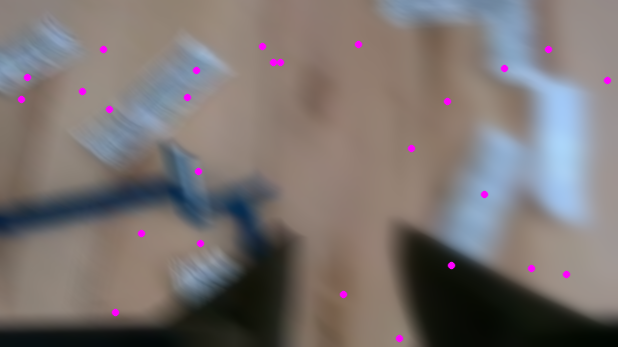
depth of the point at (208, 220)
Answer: 202 millimeters
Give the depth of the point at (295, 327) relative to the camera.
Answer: 189 millimeters
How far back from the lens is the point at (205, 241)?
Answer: 199 millimeters
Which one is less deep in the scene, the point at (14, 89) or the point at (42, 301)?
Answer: the point at (42, 301)
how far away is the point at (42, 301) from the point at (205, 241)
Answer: 87 millimeters
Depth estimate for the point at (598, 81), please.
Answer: 226 millimeters
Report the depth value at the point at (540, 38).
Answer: 233 millimeters
